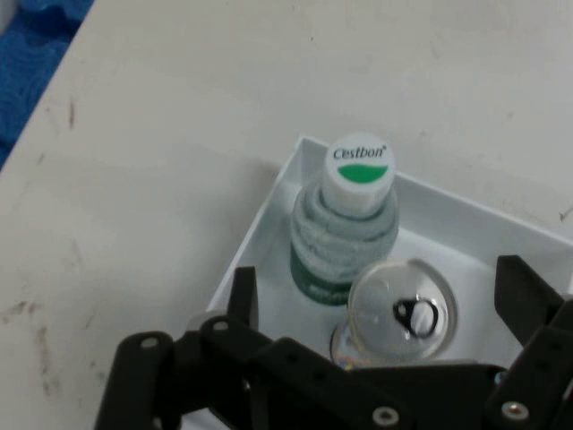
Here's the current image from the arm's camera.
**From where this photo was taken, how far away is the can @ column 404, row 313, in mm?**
~251 millimetres.

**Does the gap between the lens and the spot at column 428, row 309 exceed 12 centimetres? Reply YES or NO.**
YES.

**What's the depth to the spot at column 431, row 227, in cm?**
~38.5 centimetres.

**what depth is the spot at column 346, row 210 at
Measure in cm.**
~23.4 centimetres.

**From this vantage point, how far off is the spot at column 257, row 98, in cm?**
~45.4 centimetres.

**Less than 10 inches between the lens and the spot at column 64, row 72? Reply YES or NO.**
NO.

